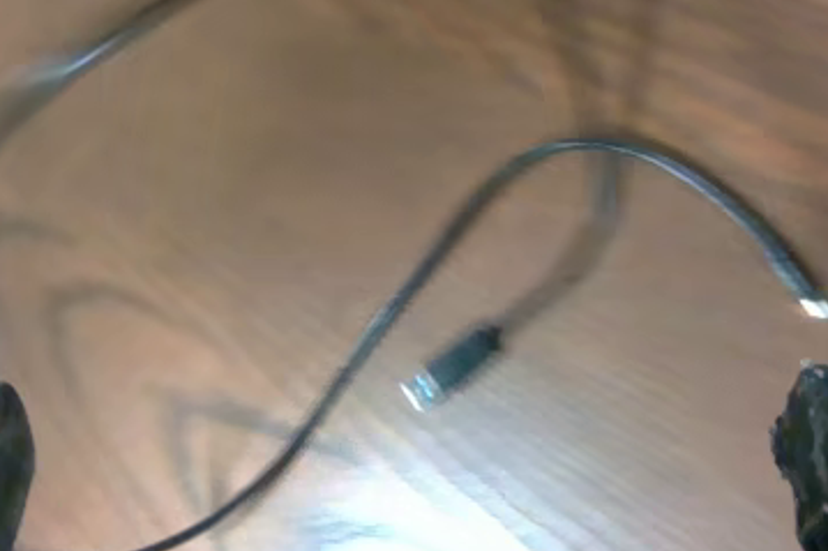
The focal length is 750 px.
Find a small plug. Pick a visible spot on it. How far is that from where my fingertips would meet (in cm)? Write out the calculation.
Where the fingertips would meet: at (385, 455), depth ≈ 9.5 cm
Small plug: at (448, 372), depth ≈ 31.8 cm
Ahead = object depth - fingertip depth = 31.8 - 9.5 = 22.3 cm
Right of the fingertips ≈ 2.6 cm
Down from the fingertips ≈ 4.7 cm
Distance = sqrt(ahead^2 + right^2 + down^2) = sqrt(22.3^2 + 2.6^2 + 4.7^2) = 22.9 cm
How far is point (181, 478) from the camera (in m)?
0.36
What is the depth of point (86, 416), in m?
0.39
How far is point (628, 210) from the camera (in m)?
0.31
